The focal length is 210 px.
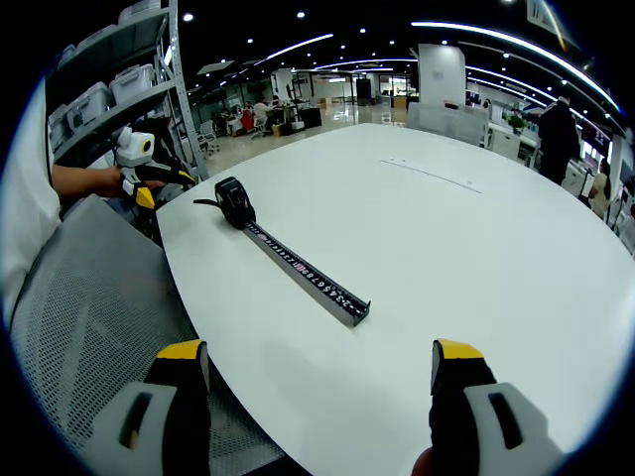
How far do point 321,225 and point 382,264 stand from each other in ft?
0.402

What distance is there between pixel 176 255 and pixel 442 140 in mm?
1040

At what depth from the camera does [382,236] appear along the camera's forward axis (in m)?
0.304

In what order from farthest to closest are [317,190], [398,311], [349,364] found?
[317,190] → [398,311] → [349,364]

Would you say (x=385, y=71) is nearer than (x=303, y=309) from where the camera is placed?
No

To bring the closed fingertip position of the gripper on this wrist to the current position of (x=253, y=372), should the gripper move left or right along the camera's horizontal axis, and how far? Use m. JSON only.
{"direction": "left", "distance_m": 0.072}

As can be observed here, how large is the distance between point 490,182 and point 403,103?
595.6 centimetres

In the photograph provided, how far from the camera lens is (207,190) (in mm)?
538

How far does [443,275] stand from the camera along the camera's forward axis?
237 millimetres

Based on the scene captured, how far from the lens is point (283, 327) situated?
212 mm

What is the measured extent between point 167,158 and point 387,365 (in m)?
1.291

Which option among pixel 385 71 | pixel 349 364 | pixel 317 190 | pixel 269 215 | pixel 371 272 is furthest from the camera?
pixel 385 71

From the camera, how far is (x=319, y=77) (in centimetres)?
491.2

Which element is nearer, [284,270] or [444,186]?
[284,270]

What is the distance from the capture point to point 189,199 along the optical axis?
518 millimetres

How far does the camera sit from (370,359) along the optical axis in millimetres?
175

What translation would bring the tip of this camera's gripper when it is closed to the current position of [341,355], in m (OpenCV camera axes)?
(0.015, 0.045, 0.057)

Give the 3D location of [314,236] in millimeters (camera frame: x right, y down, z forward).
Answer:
(-12, -13, 321)

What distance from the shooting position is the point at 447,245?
27.4 centimetres

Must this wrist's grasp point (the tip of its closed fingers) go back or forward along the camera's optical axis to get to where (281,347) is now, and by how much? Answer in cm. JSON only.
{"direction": "forward", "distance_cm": 6.9}

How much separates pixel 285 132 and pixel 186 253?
14.648ft

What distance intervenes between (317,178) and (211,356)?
16.64 inches

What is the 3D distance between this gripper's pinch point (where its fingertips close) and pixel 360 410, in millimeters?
88

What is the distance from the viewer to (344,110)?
4.865 m

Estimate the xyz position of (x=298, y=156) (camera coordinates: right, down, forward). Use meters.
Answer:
(-0.078, -0.291, 0.642)

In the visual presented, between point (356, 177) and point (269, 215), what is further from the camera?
point (356, 177)

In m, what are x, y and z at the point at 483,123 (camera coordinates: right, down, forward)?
(0.829, -0.624, 0.696)
